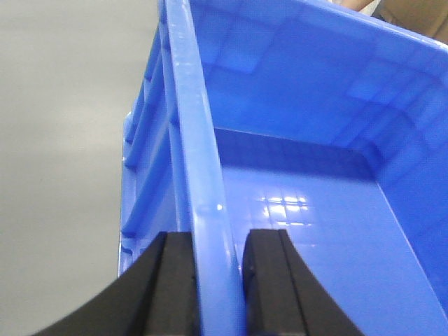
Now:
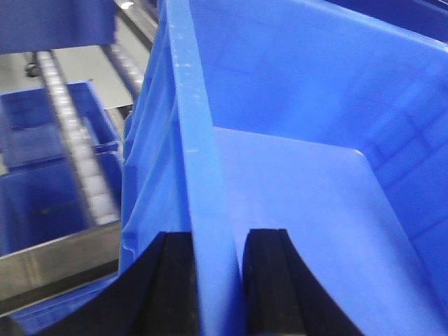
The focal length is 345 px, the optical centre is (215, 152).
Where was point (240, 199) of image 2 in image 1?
[242, 198]
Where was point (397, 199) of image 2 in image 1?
[399, 198]
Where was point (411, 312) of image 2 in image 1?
[413, 312]
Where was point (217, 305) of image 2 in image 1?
moved
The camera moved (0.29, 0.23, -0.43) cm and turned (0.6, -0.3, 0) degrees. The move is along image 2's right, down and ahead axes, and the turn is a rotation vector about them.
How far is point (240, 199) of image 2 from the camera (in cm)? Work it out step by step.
Same point in image 1: (242, 198)
Lens distortion: small
Corrected for the turn = (242, 198) rotated by (-0.6, 0.3, 0) degrees = (244, 202)
Shift in x = 244 - 240 = 4 px, too small to triangulate
Estimated depth ≈ 33.8 cm
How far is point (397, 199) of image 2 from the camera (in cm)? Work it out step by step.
Same point in image 1: (399, 198)
Lens distortion: small
Corrected for the turn = (399, 198) rotated by (-0.6, 0.3, 0) degrees = (402, 202)
Shift in x = 402 - 397 = 5 px, too small to triangulate
Estimated depth ≈ 40.8 cm
